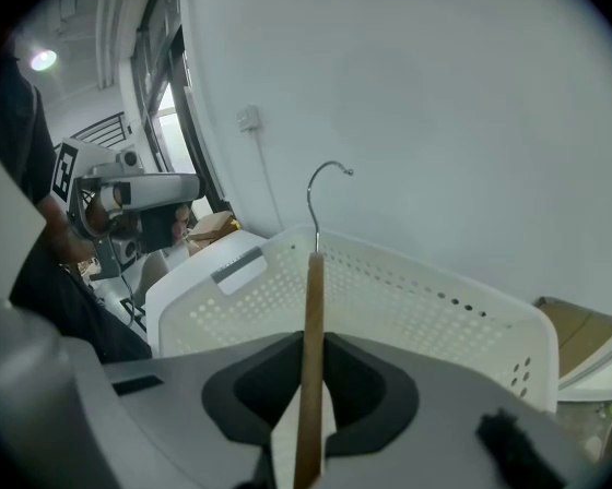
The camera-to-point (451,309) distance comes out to 143 mm.
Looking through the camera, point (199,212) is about 2001 mm away.
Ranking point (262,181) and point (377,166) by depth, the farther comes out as point (262,181).
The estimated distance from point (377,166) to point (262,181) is 498 mm.
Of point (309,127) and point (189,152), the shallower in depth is point (309,127).
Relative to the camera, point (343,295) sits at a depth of 293 mm.
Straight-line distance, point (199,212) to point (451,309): 2507 mm.
